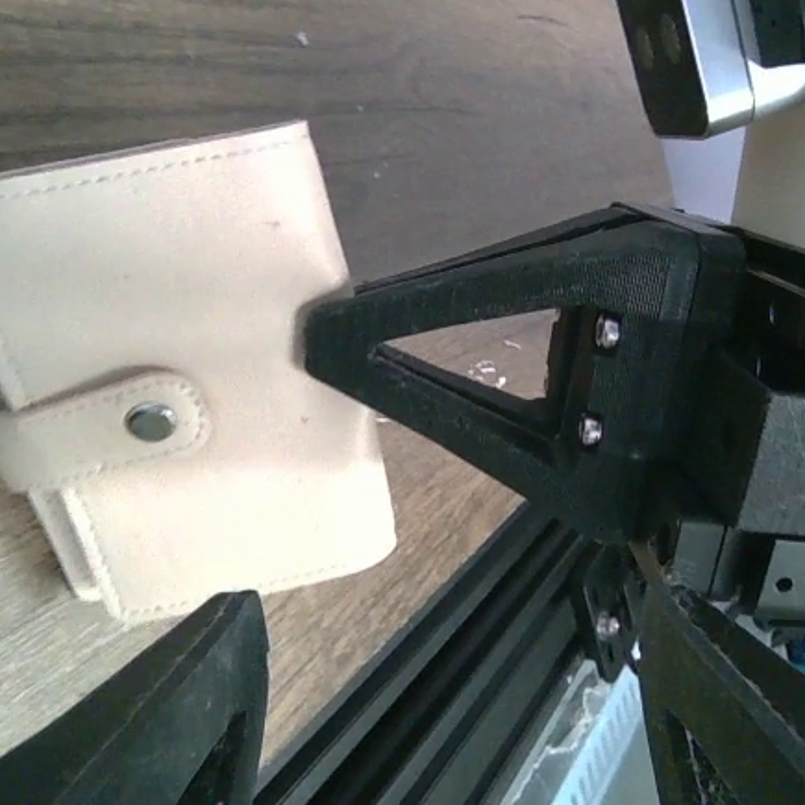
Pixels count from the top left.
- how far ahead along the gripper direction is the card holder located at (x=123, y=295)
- Approx. 0.064 m.
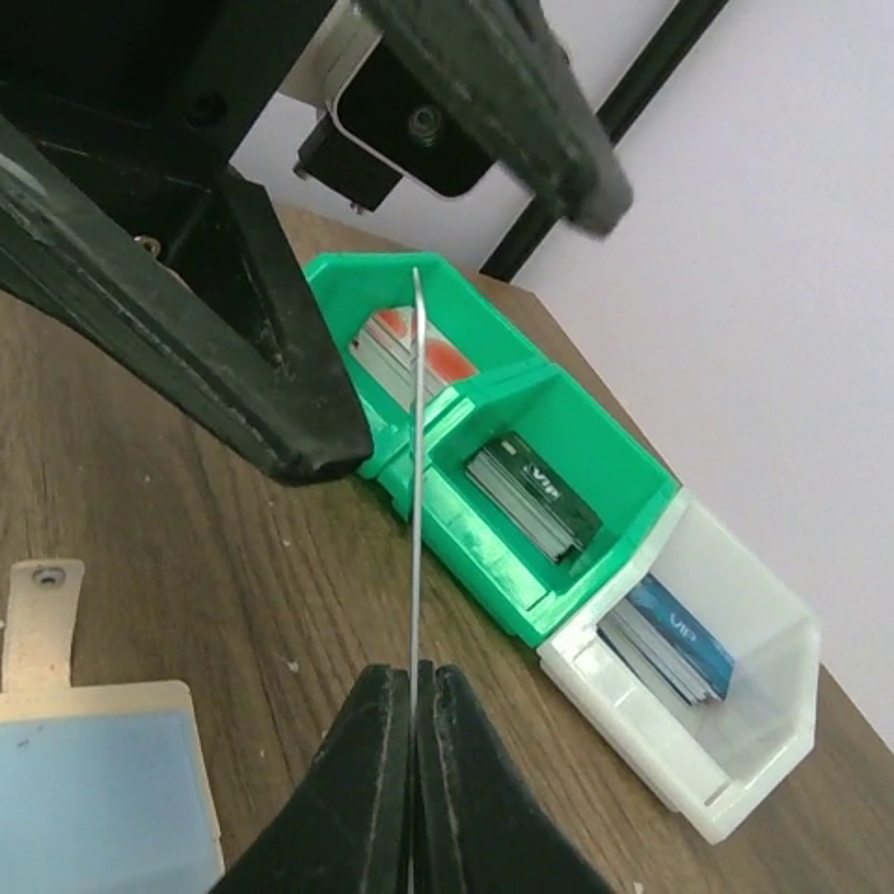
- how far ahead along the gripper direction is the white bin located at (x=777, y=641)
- Approx. 0.296 m.
